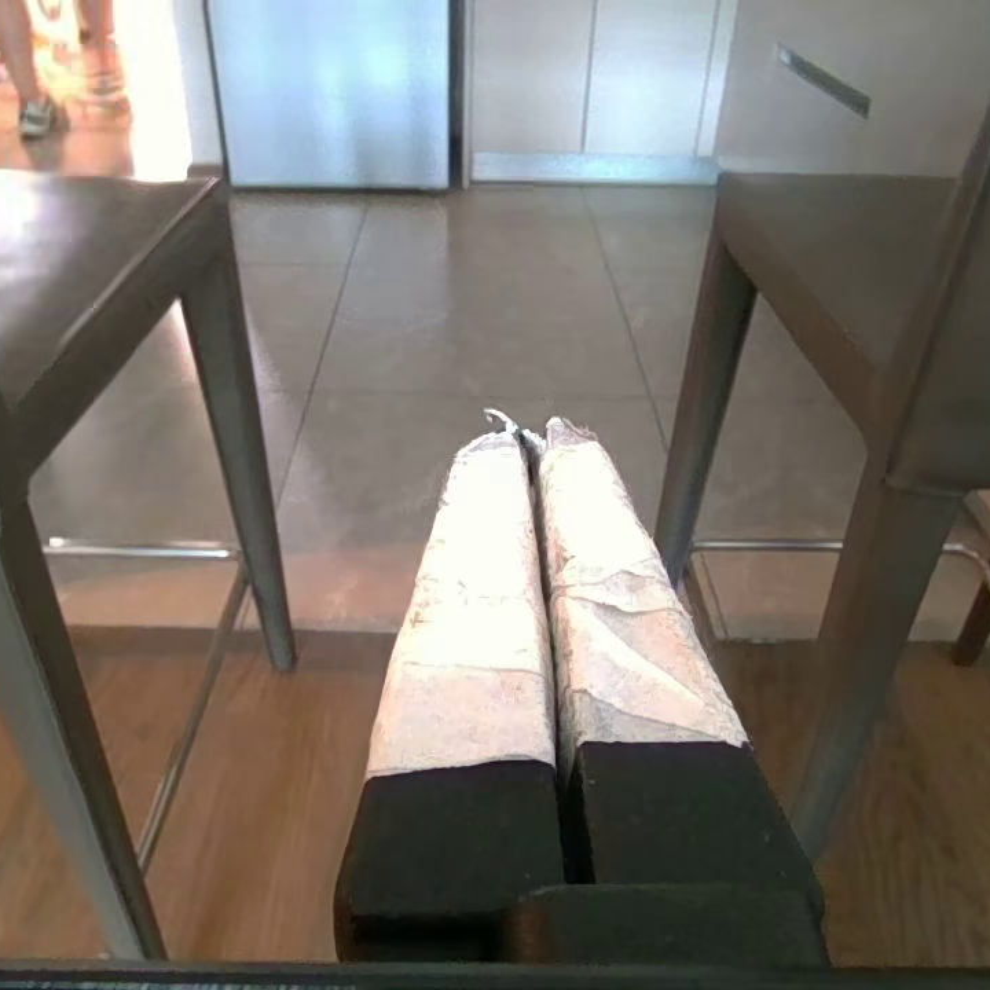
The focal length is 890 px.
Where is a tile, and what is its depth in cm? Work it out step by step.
Pixel: (448, 327)
Edges: (334, 323), (626, 329)
Span in pixels = √((626 − 334)² + (329 − 323)²) = 292 px
True span ≈ 57.2 cm
Distance = focal length × true span / span in pixels = 890 × 57.2 / 292 = 174.3 cm
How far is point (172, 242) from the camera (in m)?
0.605
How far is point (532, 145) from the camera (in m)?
2.457
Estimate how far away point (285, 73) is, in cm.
225.5
